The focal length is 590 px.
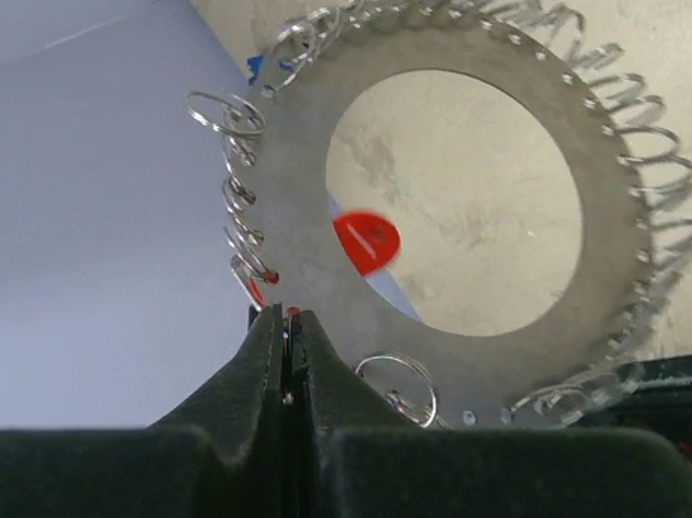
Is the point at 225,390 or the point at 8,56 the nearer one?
the point at 225,390

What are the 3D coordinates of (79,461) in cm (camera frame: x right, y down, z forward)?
(-1.5, 1.2, 3.2)

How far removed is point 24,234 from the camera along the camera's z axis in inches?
28.11

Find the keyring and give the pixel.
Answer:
(611, 247)

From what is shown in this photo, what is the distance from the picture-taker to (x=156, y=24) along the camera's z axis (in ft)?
2.780

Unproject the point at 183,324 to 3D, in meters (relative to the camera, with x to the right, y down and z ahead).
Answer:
(-0.208, 0.084, 0.742)

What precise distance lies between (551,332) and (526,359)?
1.3 cm

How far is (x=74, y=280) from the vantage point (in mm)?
716

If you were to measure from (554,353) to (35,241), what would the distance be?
71.3 cm

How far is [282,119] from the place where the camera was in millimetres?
168

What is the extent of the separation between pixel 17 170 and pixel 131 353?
0.280 meters

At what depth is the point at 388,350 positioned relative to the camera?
0.151 meters

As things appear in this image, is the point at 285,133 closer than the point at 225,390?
No

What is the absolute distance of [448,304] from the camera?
0.737 metres

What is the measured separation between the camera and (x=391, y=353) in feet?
0.494

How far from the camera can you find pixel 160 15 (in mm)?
853

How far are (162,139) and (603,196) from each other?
71.2 centimetres

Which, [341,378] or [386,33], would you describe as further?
[386,33]

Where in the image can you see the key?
[367, 240]
